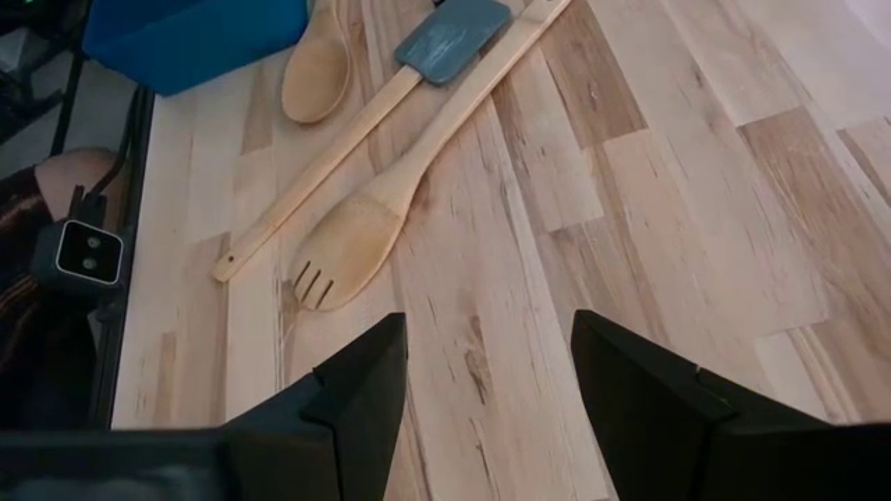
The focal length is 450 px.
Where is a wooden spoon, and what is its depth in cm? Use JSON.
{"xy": [316, 71], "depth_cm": 38.4}
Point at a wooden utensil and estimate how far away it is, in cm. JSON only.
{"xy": [344, 249], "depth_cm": 30.1}
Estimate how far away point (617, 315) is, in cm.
24.6
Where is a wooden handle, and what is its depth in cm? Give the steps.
Location: (404, 82)
Endpoints: (215, 278), (414, 71)
Apparent size = √((414 - 215)² + (278 - 71)²) = 287 px
Physical size ≈ 21.7 cm
Distance = focal length × physical size / apparent size = 450 × 21.7 / 287 = 34.0 cm
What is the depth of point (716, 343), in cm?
22.7
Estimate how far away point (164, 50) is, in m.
0.39
